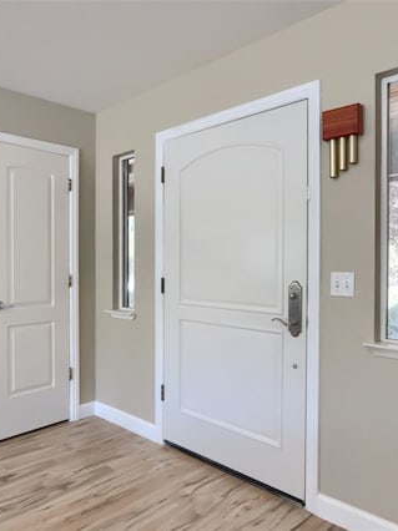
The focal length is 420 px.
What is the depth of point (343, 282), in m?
1.96
